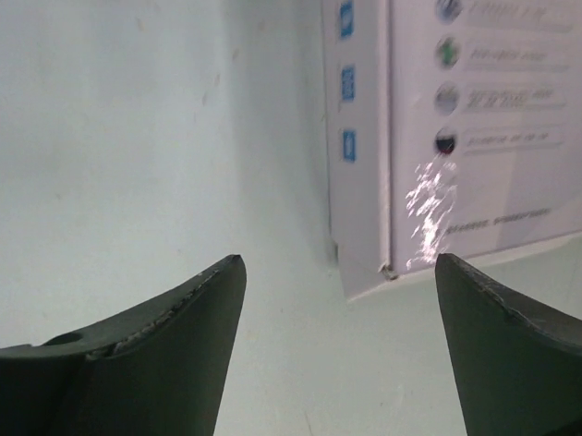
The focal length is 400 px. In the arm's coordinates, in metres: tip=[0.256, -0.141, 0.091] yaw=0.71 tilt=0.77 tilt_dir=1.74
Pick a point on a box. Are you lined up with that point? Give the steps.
Box: pixel (513, 98)
Spot straight below the gripper: (274, 218)
Error right in the image ~ 0.108 m
Error up in the image ~ 0.064 m
Image right, in the arm's axes = (cos(yaw), sin(yaw)) = (cos(0.71), sin(0.71)) = (0.758, 0.652)
Image up, in the arm's axes = (-sin(yaw), cos(yaw)) = (-0.652, 0.758)
Move = error right * image right + error up * image up = 0.108 * (0.758, 0.652) + 0.064 * (-0.652, 0.758) = (0.040, 0.119) m
Target = tip + move = (0.256, -0.141) + (0.040, 0.119) = (0.296, -0.022) m
Length of the move = sqrt(0.040**2 + 0.119**2) = 0.126 m
Lined up (within 0.02 m)? 0.126 >= 0.02, so no
